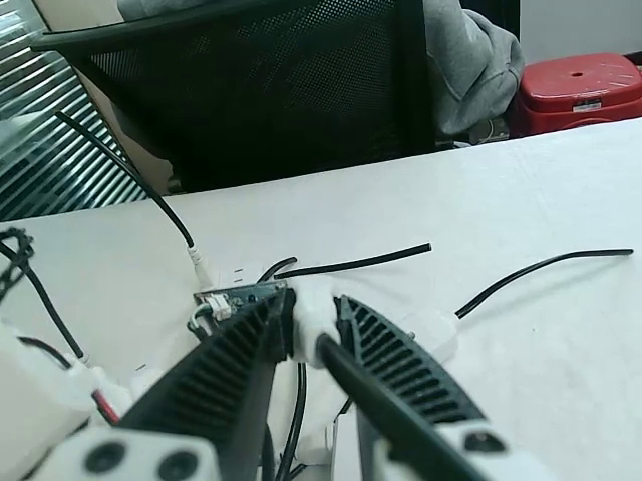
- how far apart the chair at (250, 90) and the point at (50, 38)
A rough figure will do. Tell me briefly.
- Just about 221 millimeters.
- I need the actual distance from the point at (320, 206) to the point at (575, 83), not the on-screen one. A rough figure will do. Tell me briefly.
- Looks like 674 millimeters.
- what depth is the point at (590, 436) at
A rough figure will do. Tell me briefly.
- About 222 millimeters.
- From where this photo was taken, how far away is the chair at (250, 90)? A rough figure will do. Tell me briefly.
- That's 531 millimeters.
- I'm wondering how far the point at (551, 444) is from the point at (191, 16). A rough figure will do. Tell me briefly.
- Estimated: 464 millimeters.
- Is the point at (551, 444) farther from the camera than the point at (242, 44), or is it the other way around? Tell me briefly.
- The point at (242, 44) is further away.
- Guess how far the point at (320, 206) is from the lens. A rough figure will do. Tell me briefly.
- Estimated at 439 millimeters.
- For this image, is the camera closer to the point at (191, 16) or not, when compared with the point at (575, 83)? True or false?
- True
